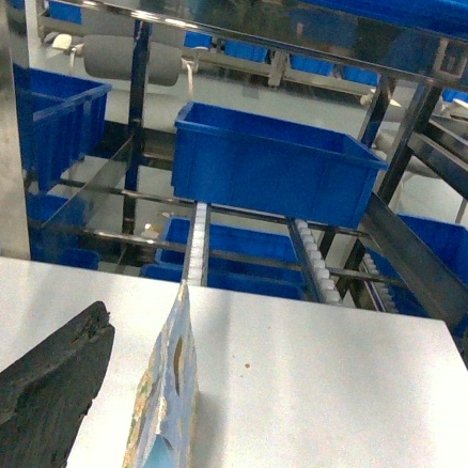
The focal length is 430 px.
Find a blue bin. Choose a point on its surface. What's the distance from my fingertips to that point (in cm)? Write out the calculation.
Where the fingertips would meet: at (288, 317), depth ≈ 10.1 cm
Blue bin: at (236, 158), depth ≈ 91.7 cm
Forward = object depth - fingertip depth = 91.7 - 10.1 = 81.6 cm
Right of the fingertips ≈ -3.9 cm
Down from the fingertips ≈ -15.6 cm
Straight-line distance = √(forward² + right² + down²) = √(81.6² + (-3.9)² + (-15.6)²) = 83.2 cm
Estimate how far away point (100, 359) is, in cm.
9.8
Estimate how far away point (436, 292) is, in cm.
77.1
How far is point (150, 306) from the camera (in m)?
0.513
